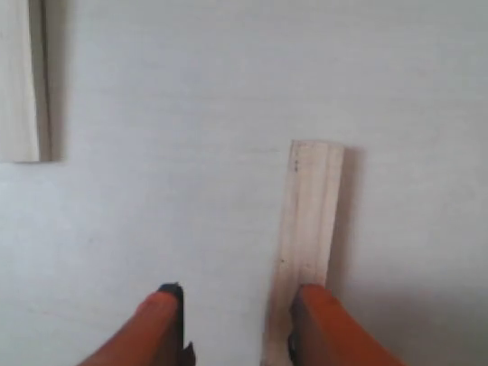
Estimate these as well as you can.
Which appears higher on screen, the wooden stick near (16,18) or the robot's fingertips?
The wooden stick near (16,18)
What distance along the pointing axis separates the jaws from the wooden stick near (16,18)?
~7.4 centimetres
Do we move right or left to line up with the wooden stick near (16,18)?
Left
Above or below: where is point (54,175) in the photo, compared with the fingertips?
Above
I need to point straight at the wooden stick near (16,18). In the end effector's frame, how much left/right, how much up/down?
Left by 8.0 centimetres / up by 7.6 centimetres
